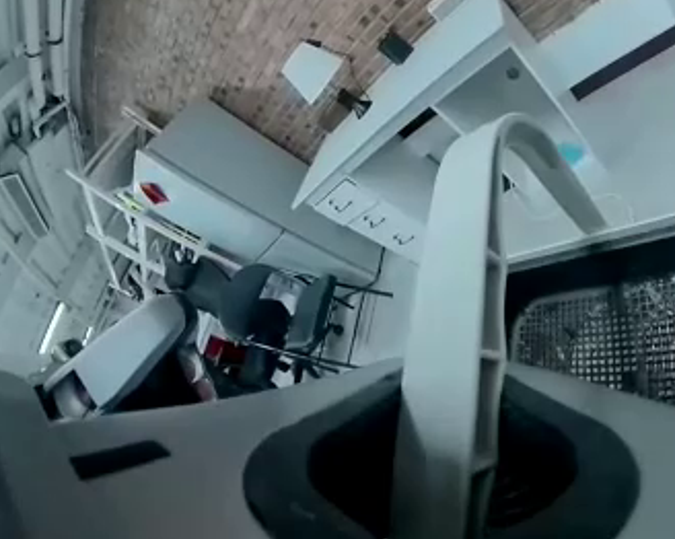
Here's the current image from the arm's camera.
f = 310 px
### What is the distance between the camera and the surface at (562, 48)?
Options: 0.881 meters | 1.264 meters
0.881 meters

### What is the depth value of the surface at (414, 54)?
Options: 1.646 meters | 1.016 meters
1.016 meters

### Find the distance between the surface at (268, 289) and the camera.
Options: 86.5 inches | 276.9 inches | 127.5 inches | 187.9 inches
86.5 inches

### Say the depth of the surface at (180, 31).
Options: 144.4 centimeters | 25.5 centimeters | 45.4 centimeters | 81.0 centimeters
144.4 centimeters

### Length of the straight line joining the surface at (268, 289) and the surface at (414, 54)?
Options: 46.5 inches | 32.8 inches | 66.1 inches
66.1 inches

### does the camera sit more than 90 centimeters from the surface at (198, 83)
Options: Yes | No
Yes

